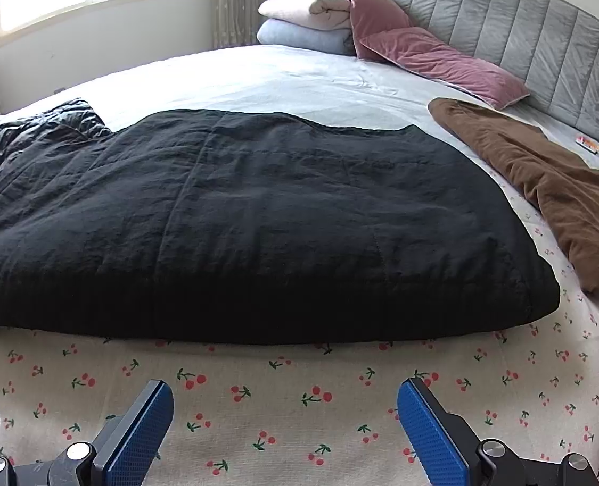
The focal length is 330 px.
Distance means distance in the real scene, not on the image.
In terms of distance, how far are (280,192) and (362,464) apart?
181 mm

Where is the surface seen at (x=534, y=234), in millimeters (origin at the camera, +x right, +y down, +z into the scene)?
(320, -24, 366)

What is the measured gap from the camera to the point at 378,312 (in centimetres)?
18.6

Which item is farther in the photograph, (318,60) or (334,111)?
(318,60)

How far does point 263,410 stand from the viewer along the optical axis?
0.563ft

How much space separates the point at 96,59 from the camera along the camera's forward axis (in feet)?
5.59

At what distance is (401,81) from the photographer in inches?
39.13

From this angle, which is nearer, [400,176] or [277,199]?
[277,199]

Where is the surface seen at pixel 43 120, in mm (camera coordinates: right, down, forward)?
(-460, -249, 442)

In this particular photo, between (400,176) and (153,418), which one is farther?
(400,176)

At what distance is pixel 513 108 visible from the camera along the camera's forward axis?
1.03m

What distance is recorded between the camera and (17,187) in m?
0.26

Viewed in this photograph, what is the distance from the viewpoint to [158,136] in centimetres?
31.0

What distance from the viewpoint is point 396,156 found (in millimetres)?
310

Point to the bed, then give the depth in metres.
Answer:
(286, 81), 0.825 metres

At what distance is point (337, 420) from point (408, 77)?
124.1 cm

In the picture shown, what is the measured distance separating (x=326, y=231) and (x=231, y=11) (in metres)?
2.56

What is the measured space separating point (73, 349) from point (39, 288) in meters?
0.06

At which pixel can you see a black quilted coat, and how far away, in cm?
(227, 224), 18.8 cm
